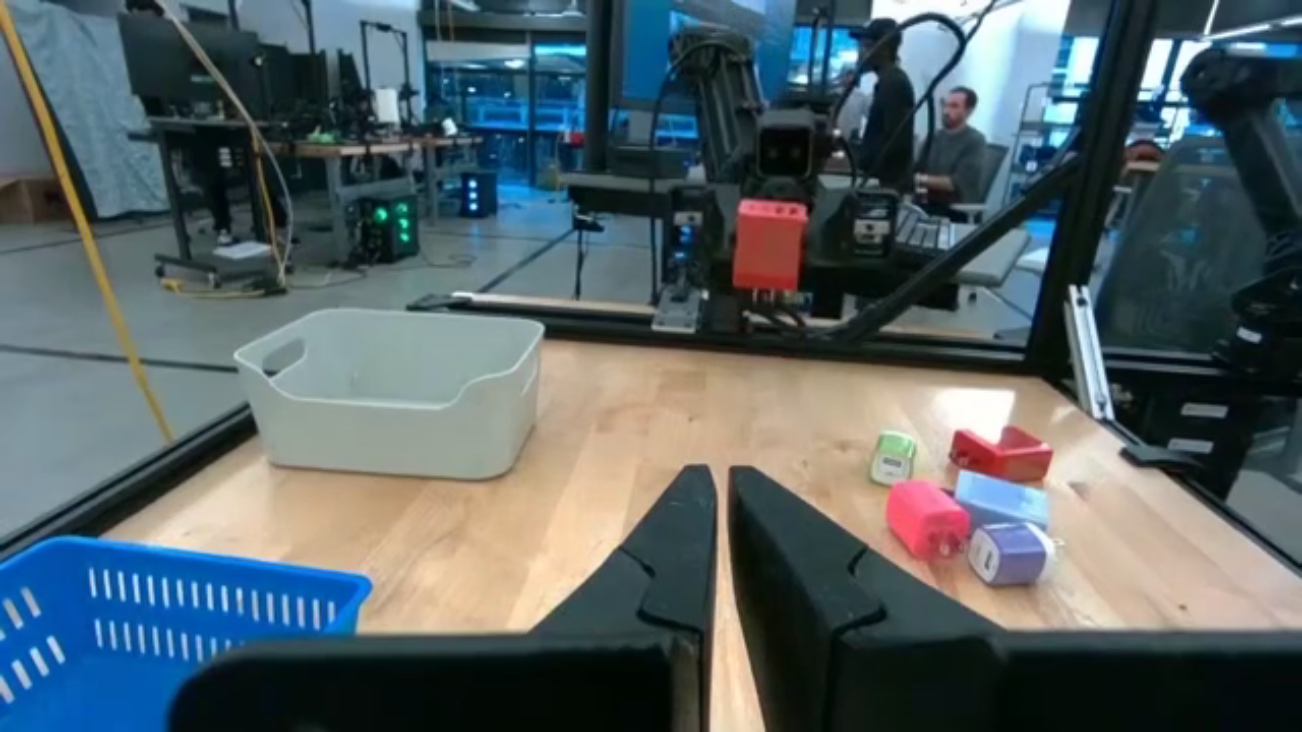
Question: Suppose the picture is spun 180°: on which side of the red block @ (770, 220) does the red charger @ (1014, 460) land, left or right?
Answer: left

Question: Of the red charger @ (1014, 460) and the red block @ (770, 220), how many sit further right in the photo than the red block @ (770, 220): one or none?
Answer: one

